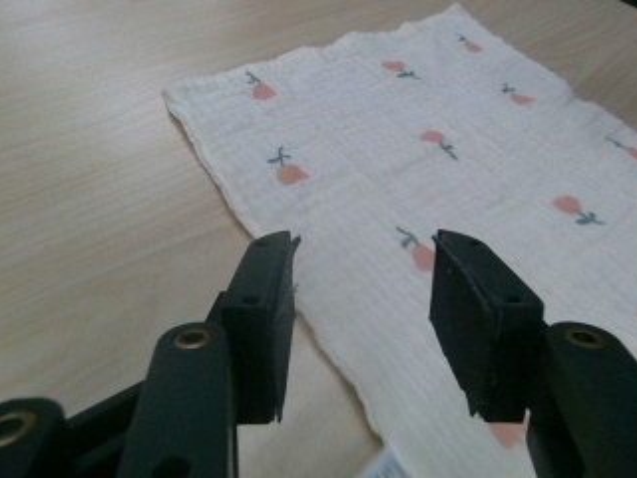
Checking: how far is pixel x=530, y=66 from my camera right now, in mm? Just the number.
348
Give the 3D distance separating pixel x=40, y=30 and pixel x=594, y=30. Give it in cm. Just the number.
47
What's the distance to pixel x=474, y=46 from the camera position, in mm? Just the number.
357
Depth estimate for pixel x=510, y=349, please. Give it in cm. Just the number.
7
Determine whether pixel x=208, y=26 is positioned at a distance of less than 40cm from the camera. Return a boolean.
true
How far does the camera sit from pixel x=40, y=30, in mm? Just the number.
293
